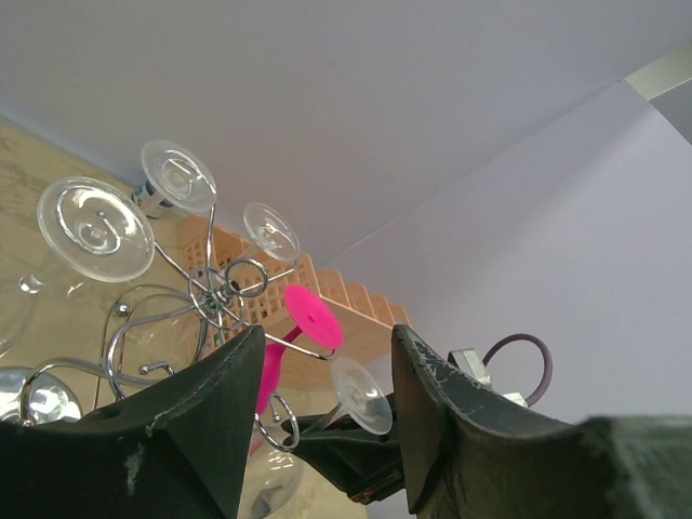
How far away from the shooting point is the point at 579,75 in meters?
0.90

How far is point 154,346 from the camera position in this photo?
648mm

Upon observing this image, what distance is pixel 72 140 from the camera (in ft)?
2.31

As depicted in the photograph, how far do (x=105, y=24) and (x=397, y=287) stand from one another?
0.79m

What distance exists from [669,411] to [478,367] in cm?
63.1

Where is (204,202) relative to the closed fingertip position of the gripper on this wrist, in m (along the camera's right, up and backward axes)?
(-0.115, 0.076, -0.204)

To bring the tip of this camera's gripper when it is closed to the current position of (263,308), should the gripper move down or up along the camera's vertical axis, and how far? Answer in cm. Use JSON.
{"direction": "down", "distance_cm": 4.4}

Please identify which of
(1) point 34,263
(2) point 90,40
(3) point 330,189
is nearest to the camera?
(1) point 34,263

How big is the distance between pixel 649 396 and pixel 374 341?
0.51 m

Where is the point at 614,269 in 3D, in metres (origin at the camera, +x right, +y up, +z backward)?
(0.532, -0.013, -0.843)

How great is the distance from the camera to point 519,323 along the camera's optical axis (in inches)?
35.75

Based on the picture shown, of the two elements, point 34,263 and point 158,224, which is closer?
point 34,263

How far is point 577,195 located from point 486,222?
0.20m

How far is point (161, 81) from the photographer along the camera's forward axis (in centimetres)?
67.2

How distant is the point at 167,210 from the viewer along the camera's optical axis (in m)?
0.79

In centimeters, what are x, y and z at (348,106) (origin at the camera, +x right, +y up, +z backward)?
(-0.5, 30.2, -81.0)

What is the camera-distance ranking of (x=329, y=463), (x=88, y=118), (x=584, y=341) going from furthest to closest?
(x=584, y=341) > (x=88, y=118) > (x=329, y=463)

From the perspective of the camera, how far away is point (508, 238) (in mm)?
972

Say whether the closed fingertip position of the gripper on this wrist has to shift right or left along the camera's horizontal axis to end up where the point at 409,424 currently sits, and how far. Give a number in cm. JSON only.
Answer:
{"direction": "right", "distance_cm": 2.3}

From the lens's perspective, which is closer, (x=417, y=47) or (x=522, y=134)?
(x=417, y=47)

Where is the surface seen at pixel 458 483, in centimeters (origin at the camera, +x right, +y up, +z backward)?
(1.6, -3.3, -6.3)

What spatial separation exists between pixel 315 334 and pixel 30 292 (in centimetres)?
40.9

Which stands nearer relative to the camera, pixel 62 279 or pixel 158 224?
pixel 62 279

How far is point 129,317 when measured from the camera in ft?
2.08

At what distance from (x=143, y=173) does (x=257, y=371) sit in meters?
0.79

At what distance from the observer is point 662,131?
2.819 ft

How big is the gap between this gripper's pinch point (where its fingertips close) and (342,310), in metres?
0.49
